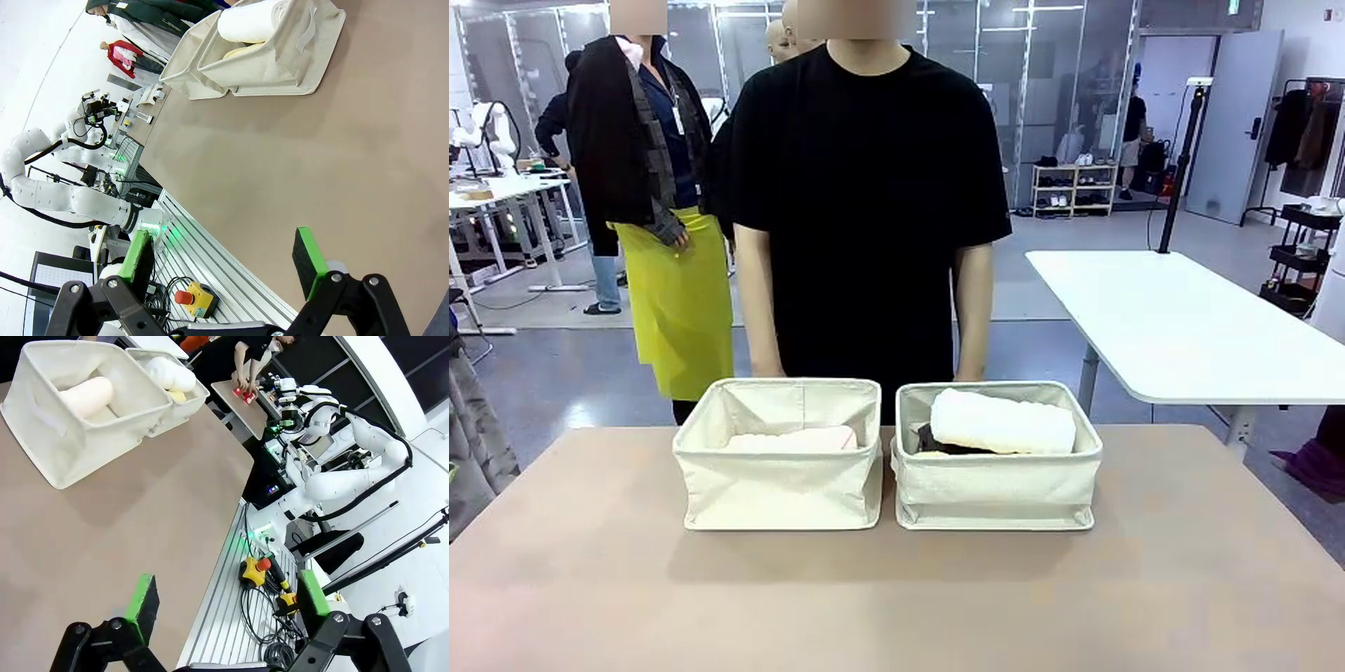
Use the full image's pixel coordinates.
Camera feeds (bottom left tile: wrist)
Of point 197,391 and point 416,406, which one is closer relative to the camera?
point 197,391

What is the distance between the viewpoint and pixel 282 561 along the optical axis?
112.9 centimetres

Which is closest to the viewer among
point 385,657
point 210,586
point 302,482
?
point 385,657

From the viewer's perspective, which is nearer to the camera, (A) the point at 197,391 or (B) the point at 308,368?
(A) the point at 197,391

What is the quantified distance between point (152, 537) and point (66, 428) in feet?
0.79

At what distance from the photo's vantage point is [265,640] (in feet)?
2.42

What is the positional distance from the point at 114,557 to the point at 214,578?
42.5 cm

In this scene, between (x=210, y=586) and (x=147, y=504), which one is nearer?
(x=147, y=504)

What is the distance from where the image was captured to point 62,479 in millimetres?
340

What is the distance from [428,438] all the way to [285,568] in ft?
11.79

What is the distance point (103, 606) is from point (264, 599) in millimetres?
659

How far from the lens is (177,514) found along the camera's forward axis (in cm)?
53.1

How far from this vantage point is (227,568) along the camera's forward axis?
82.0 centimetres

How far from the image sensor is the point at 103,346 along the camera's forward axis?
1.408 ft

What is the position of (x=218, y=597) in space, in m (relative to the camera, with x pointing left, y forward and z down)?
(0.015, 0.705, 0.259)

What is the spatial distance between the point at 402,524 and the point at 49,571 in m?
3.19

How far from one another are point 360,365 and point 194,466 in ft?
12.17

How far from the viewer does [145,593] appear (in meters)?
0.12

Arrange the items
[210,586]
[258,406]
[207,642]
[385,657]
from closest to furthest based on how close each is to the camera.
[385,657], [207,642], [210,586], [258,406]

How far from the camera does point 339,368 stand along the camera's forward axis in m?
3.16

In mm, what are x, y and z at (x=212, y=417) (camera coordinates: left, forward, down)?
(44, 1041, -392)

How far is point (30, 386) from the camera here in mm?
271

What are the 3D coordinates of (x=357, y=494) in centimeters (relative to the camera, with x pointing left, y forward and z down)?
(-49.3, 84.3, -5.0)
